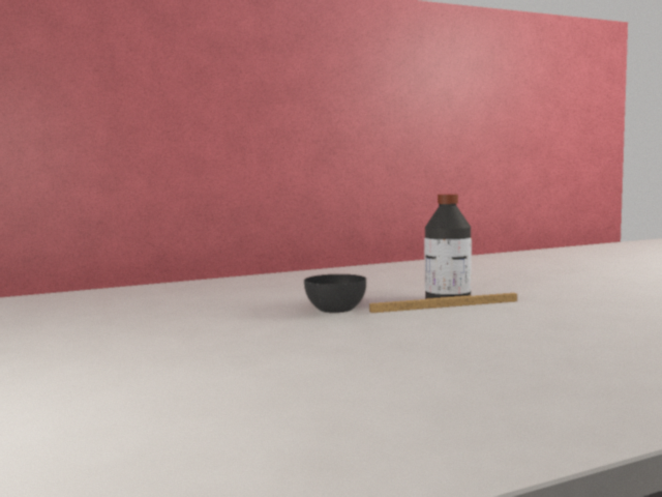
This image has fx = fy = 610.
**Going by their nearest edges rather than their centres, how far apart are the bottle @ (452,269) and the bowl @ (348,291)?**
9.6 cm.

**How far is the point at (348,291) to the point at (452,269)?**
16.1 cm.

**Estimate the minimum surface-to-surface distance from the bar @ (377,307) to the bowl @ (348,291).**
1.2 cm.

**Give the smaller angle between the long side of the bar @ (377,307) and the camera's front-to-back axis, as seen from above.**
77°.

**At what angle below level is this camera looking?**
7°.

